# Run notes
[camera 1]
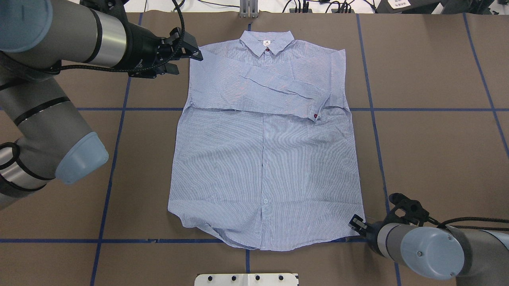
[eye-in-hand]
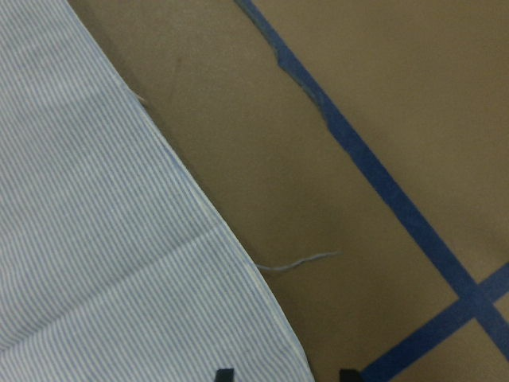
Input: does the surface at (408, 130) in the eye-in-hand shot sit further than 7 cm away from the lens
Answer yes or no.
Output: Yes
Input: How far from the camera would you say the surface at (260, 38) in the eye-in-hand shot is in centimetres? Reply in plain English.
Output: Approximately 18.7 cm.
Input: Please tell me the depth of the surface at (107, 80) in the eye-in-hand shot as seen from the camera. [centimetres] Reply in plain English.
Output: Roughly 18.9 cm.
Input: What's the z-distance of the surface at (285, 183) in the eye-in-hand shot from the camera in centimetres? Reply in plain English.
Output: It's roughly 17.6 cm from the lens.
